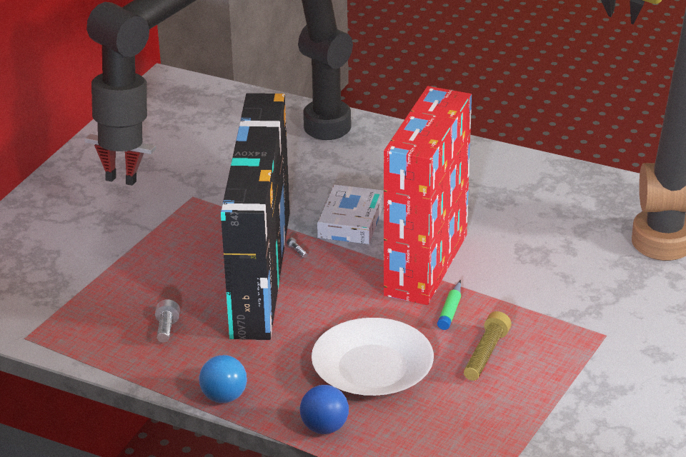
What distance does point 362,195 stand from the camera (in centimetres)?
226.5

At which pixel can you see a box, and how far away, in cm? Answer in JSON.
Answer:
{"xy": [426, 194], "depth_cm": 200.4}

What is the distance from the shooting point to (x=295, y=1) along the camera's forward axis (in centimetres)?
348.8

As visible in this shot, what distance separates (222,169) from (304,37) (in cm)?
22.5

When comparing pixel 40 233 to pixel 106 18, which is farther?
pixel 40 233

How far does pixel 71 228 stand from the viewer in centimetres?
225.6

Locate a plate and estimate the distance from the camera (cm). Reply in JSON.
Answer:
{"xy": [372, 356], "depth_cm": 201.2}

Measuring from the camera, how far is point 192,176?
2.36m

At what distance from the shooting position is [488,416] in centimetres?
192.4

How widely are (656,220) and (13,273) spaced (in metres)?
0.85

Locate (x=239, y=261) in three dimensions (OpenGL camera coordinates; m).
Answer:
(-0.125, -0.040, -1.979)

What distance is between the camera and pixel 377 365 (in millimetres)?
1998

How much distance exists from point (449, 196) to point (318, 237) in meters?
0.22

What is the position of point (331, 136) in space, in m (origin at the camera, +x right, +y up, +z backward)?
(-0.017, 0.137, -2.426)

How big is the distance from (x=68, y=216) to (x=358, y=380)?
543 millimetres

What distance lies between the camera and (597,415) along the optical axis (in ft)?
6.31

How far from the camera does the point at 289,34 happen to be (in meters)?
3.50

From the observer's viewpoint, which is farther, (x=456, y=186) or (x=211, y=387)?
(x=456, y=186)
